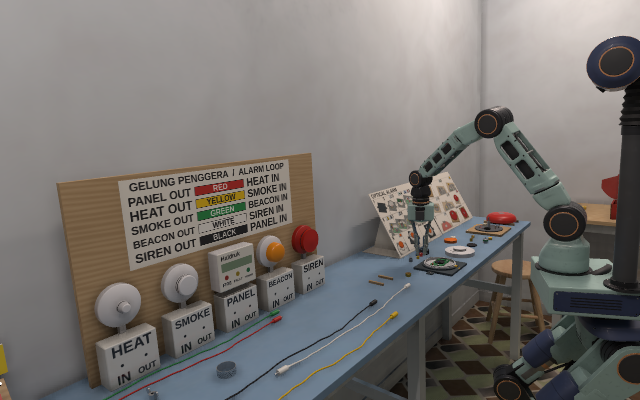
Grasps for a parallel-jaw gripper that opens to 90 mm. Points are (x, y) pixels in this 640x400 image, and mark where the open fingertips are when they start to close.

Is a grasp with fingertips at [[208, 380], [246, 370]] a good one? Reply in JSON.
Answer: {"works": true}

